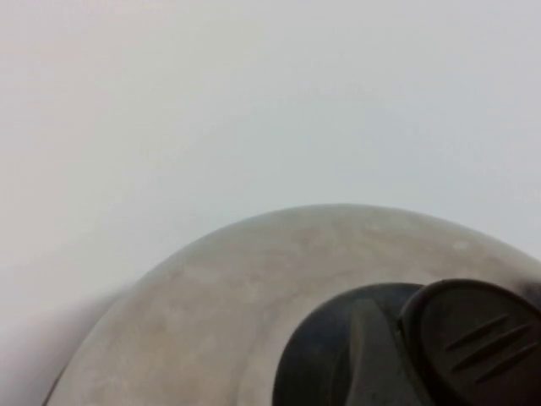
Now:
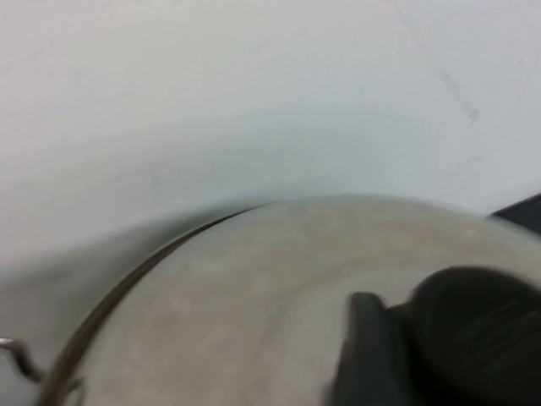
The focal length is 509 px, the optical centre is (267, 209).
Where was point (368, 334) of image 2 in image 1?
on the gripper
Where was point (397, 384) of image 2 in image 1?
on the gripper
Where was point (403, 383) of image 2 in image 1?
on the gripper
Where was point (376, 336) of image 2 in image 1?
on the gripper
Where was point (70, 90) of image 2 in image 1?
out of view
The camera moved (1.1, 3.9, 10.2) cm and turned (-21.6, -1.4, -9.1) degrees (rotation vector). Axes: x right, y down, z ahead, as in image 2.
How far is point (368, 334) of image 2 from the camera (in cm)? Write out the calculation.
Same point in image 1: it moves with the camera, so can't triangulate
Depth by eye ≈ 9.3 cm
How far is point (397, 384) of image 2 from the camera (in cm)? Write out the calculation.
Same point in image 1: it moves with the camera, so can't triangulate
Depth by eye ≈ 7.8 cm
